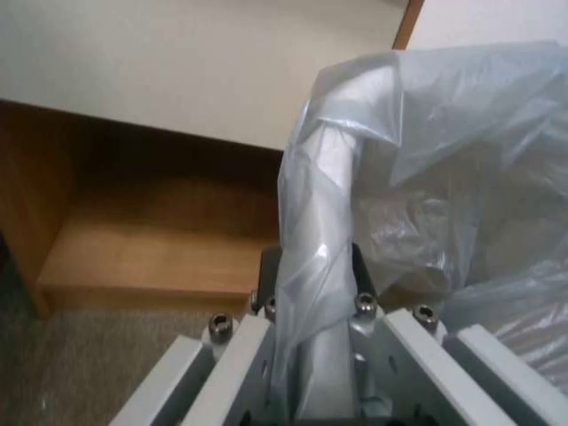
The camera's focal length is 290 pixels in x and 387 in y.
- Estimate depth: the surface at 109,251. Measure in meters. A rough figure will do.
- About 0.43 meters.
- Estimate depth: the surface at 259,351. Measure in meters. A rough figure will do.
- About 0.08 meters.
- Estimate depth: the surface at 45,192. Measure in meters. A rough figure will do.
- About 0.38 meters.
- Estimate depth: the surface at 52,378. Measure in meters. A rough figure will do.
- About 0.38 meters.
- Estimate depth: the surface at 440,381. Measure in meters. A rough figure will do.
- About 0.07 meters.
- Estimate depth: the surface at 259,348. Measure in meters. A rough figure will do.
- About 0.08 meters.
